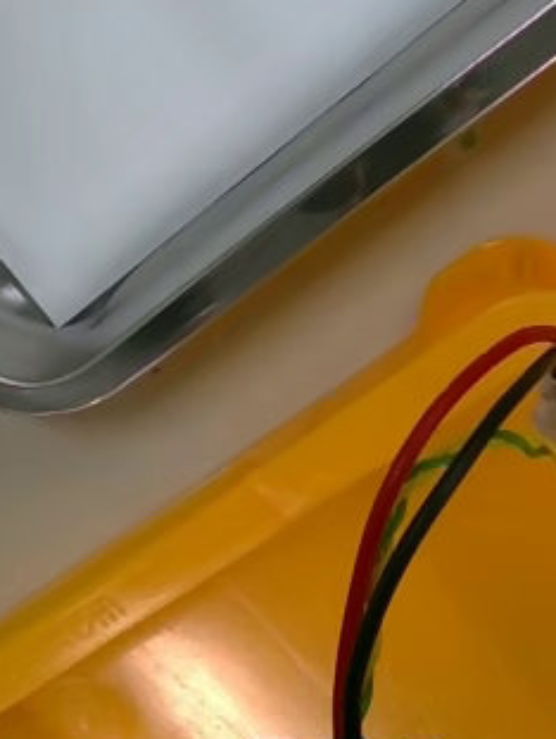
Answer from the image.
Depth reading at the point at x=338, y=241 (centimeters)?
26.0 cm
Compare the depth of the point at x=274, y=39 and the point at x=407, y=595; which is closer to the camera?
the point at x=274, y=39
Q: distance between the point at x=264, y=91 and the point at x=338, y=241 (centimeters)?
4.6 cm
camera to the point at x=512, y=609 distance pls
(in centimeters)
30.0 cm
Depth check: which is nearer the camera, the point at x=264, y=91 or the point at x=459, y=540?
the point at x=264, y=91
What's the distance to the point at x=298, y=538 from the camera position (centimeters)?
29.7 cm
